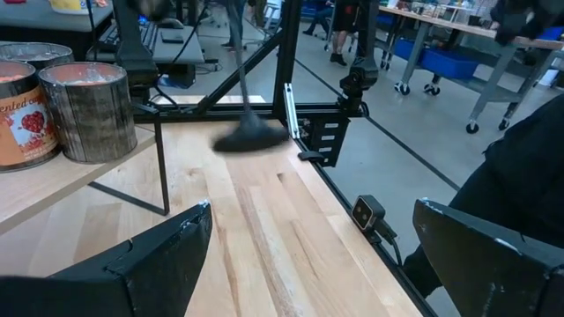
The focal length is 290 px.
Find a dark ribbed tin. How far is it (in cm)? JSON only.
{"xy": [85, 86], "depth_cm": 26.7}
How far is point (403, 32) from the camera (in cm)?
456.1
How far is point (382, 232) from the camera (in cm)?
45.9
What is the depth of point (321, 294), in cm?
37.7
